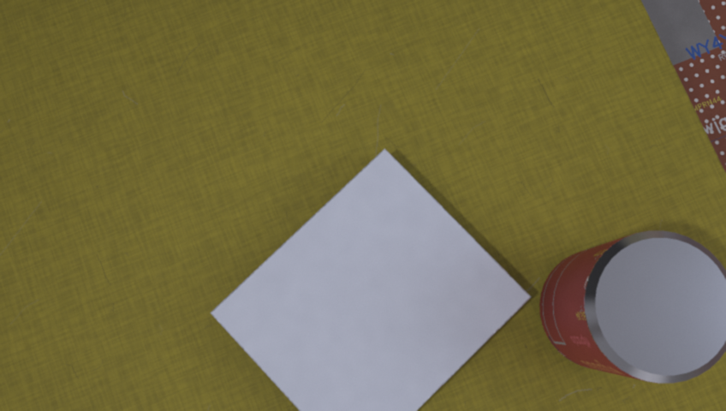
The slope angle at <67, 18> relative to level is 0°.
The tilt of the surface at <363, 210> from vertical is 90°.
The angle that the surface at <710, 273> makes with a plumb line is 90°.
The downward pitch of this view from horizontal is 81°.
